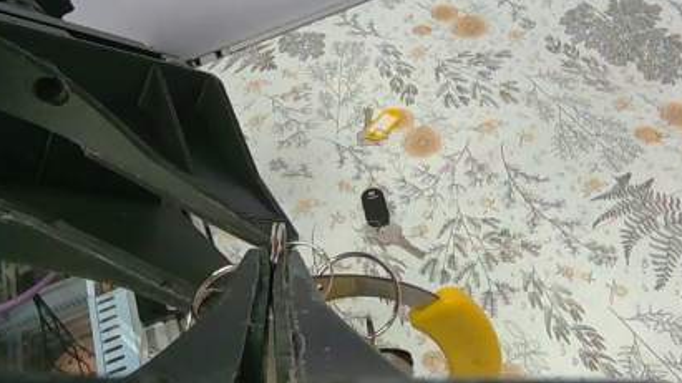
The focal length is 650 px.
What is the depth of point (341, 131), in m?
0.693
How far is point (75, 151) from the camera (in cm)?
20.8
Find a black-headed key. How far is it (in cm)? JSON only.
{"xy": [375, 209], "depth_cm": 61.6}
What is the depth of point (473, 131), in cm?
65.4
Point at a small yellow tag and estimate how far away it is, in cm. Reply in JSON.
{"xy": [384, 123], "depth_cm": 68.7}
